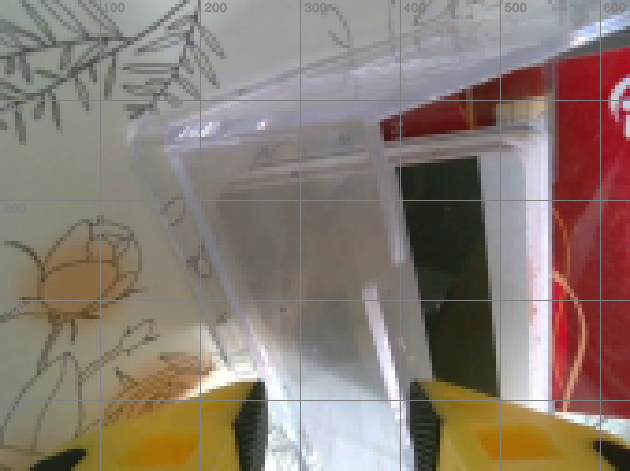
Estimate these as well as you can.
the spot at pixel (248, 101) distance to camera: 3.6 in.
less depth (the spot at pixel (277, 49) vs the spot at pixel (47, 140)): The spot at pixel (47, 140).
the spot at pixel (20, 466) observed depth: 3.2 in.
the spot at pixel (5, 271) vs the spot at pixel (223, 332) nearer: The spot at pixel (5, 271).
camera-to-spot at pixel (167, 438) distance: 2.7 in.
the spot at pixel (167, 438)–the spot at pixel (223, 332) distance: 1.3 in.
